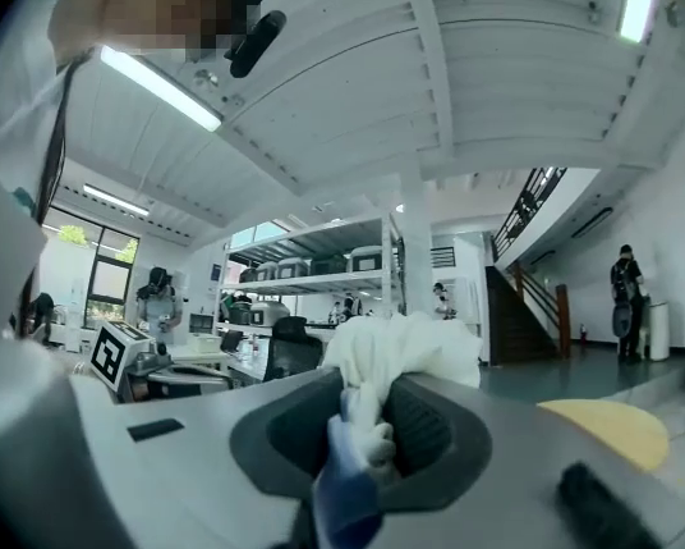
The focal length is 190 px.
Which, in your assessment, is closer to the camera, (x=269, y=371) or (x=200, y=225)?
(x=269, y=371)

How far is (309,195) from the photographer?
2473 mm

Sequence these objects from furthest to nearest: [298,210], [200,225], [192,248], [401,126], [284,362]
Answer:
[192,248]
[200,225]
[298,210]
[401,126]
[284,362]

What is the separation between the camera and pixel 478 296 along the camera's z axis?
3.058 m

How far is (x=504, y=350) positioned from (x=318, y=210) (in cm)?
678.6

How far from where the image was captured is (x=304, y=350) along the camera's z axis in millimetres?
1213

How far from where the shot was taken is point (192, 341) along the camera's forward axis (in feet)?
5.114

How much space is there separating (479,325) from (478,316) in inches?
7.86

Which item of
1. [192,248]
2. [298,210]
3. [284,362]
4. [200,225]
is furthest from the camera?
[192,248]

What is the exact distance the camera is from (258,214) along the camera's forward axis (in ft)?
9.777

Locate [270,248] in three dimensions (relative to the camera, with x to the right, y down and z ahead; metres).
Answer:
(-0.783, -0.273, 2.037)

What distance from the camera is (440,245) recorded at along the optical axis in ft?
23.082

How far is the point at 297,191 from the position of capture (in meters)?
2.540

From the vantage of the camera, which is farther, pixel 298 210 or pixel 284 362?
pixel 298 210

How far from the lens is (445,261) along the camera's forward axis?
22.220ft

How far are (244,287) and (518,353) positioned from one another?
14.165 feet

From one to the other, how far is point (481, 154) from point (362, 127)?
126.8cm

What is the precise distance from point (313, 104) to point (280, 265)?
1526mm

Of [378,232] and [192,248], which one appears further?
[192,248]

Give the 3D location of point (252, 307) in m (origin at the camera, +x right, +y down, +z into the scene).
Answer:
(-0.959, 0.350, 1.966)

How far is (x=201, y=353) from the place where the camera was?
1478mm

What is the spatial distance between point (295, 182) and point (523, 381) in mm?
3988

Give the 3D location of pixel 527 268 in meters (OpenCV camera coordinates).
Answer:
(5.381, -0.182, 4.150)
